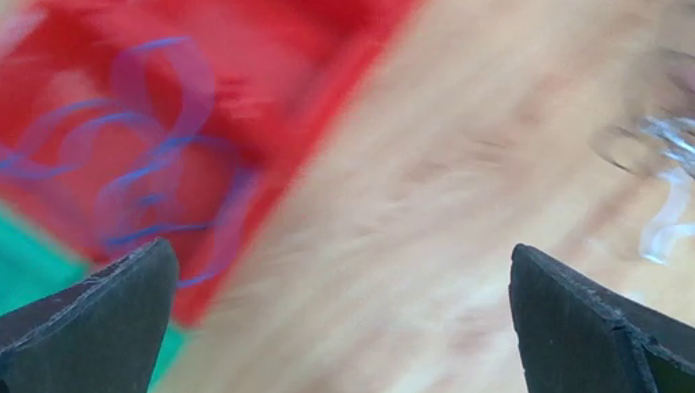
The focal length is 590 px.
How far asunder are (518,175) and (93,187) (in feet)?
0.95

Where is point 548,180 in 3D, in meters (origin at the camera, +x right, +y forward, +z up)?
(0.147, 0.432, 0.012)

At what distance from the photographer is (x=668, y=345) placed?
0.281 ft

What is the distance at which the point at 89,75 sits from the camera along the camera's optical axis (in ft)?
1.23

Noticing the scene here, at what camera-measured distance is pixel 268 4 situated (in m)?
0.43

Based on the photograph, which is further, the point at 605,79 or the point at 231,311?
the point at 605,79

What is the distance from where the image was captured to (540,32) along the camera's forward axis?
0.46 m

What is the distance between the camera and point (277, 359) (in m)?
0.37

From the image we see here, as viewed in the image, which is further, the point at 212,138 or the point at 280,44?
the point at 280,44

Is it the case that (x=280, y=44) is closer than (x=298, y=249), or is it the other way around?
(x=298, y=249)

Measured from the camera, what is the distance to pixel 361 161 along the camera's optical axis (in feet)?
1.36

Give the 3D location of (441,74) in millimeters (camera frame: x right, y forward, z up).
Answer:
(71, 441, 92)

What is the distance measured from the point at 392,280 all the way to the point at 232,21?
216 mm

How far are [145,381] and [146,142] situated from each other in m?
0.28

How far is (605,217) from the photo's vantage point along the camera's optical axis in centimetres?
43.2

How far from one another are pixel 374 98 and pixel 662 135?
0.752 ft

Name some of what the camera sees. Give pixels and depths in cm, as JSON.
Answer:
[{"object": "red bin", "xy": [48, 59], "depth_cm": 35.0}]

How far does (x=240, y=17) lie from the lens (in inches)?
16.71
